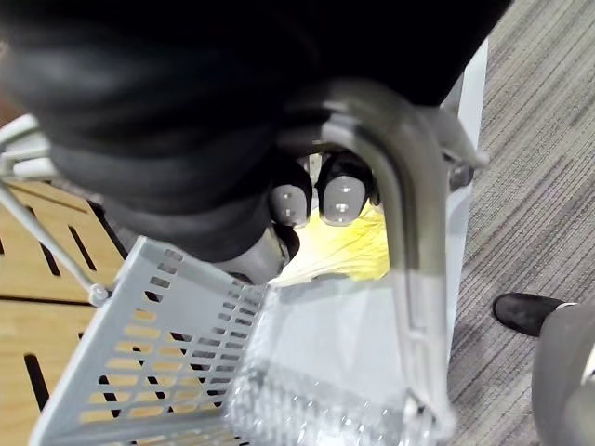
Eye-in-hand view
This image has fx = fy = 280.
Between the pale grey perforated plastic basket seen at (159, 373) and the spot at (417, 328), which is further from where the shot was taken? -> the pale grey perforated plastic basket seen at (159, 373)
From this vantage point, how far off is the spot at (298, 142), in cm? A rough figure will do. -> about 6 cm
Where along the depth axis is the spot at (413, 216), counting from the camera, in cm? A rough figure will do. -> about 6 cm
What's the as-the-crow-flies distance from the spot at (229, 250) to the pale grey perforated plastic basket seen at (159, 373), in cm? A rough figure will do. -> about 26 cm
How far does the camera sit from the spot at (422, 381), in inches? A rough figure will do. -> about 3 in
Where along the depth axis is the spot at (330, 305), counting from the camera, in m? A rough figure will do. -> about 0.33 m
